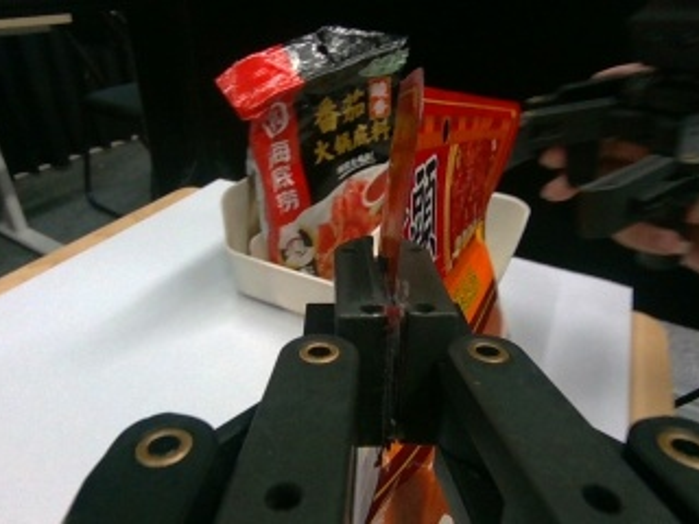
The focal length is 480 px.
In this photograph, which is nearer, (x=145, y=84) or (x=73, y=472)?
(x=73, y=472)

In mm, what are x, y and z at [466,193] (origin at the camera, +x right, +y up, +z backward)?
(39, 23, -162)

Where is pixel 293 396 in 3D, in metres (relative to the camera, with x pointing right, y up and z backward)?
(-0.007, -0.018, -0.063)

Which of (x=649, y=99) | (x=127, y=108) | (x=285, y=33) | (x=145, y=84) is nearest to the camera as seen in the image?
(x=649, y=99)

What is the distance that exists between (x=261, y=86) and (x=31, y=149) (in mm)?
2268

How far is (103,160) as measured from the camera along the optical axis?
228.6 cm

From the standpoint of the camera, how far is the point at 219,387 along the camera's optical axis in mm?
335

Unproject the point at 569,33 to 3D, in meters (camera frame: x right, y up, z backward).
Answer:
(0.386, 0.402, -0.845)

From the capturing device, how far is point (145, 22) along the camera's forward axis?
1.268 m

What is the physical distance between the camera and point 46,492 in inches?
10.35

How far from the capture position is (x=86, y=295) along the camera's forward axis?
1.354ft

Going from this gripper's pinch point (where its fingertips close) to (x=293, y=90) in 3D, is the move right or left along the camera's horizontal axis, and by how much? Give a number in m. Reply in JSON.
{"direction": "left", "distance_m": 0.043}

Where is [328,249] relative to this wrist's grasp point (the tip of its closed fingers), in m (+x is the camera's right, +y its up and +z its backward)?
(-0.023, 0.018, -0.289)

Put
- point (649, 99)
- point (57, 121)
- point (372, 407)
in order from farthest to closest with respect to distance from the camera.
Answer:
point (57, 121) > point (649, 99) > point (372, 407)

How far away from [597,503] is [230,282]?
41.5cm

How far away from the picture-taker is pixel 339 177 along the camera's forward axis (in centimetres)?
38.3

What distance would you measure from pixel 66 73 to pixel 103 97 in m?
0.679

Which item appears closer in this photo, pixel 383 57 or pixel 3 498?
pixel 3 498

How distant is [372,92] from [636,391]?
12.13 inches

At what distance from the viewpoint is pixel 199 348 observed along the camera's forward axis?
0.368 m

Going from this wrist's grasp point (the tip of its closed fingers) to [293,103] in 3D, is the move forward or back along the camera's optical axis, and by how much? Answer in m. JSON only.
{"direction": "forward", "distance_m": 0.221}

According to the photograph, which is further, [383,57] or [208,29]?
[208,29]

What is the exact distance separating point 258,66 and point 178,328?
8.45 inches

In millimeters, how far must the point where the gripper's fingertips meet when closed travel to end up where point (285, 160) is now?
257

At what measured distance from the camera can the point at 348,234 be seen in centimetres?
40.6

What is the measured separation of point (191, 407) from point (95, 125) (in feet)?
7.917

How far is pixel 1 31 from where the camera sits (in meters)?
1.015
